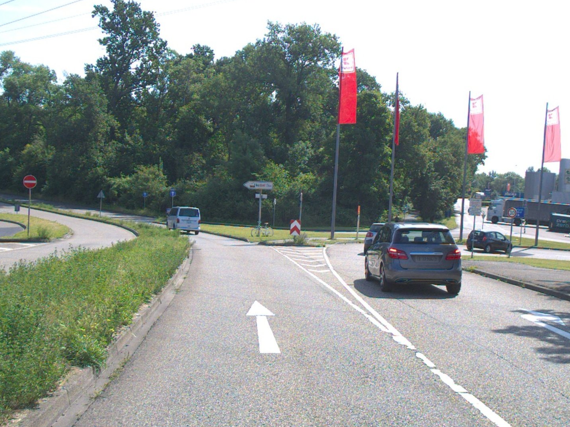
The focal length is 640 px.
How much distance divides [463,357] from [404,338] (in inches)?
49.7

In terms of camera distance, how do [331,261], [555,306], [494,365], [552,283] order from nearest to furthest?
[494,365]
[555,306]
[552,283]
[331,261]

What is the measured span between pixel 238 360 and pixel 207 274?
35.3 feet

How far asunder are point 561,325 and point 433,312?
7.11 ft

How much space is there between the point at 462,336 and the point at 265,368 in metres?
3.50

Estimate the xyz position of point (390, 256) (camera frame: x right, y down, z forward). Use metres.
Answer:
(2.24, 0.88, 13.69)

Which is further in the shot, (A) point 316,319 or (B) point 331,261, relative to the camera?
(B) point 331,261

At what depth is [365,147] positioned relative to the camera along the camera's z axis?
78.1 meters

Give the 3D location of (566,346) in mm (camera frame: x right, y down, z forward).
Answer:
(3616, 1629, 8296)

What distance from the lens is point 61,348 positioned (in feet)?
19.5

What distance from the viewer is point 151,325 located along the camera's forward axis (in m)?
9.35

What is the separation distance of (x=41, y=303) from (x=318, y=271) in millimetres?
13007

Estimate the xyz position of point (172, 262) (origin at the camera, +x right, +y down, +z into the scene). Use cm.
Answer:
(-270, 113, 1548)

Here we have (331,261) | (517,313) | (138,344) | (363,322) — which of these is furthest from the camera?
(331,261)

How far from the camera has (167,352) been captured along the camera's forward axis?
7490 millimetres

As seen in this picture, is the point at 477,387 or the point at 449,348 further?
the point at 449,348

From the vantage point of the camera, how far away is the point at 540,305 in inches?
502

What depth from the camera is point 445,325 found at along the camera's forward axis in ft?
32.6

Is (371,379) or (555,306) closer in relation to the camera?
(371,379)

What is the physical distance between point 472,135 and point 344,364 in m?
47.2

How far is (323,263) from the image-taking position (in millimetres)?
23139

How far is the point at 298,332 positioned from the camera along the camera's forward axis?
8944 millimetres

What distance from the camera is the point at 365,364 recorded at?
23.1 feet
